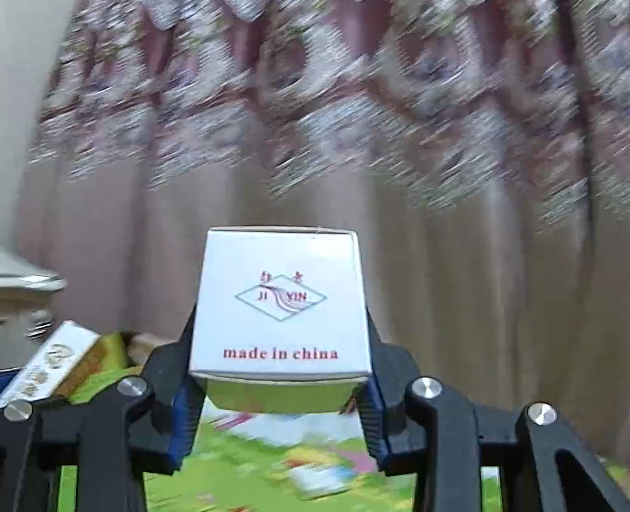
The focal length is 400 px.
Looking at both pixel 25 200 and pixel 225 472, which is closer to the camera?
pixel 225 472

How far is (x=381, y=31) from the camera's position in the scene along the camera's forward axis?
66.4cm

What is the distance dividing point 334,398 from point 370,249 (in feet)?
2.03

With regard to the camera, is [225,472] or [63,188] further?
[63,188]

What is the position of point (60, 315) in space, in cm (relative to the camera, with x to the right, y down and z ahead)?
(-60.3, 16.0, 80.3)

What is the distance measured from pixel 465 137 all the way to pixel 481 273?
22.2 centimetres

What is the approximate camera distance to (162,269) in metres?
0.80

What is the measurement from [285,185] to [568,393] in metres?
0.65

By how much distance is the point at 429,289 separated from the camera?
2.163ft

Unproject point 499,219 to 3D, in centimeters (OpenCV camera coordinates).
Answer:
(30.4, -5.2, 60.0)

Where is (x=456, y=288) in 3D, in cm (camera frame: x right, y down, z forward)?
(23.7, 5.8, 63.6)

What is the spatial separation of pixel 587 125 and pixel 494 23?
0.910ft

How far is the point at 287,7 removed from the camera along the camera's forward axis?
2.252 feet

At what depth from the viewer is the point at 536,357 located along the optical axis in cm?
59.5

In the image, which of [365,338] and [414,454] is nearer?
[414,454]

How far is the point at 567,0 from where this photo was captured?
47.6 cm

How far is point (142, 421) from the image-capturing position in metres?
0.07

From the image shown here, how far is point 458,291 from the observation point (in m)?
0.64

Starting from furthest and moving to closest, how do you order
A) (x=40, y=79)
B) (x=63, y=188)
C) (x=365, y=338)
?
1. (x=40, y=79)
2. (x=63, y=188)
3. (x=365, y=338)

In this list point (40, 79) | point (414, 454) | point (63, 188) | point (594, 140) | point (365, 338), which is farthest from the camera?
point (40, 79)

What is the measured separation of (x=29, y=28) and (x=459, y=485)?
1.33 m

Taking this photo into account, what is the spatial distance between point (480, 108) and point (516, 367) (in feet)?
1.46

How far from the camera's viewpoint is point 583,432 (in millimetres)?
537
